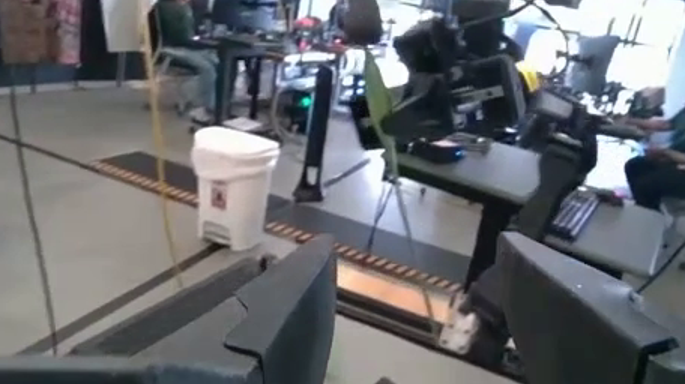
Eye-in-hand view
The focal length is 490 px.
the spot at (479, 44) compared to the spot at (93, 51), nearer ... The spot at (479, 44).
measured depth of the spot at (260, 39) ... 14.5 feet.
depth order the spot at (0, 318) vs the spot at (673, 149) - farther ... The spot at (673, 149).
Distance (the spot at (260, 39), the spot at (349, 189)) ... 5.5 feet.
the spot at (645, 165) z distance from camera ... 11.0 feet.
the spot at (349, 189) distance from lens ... 12.7 feet.
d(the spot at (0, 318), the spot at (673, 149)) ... 12.9 feet.
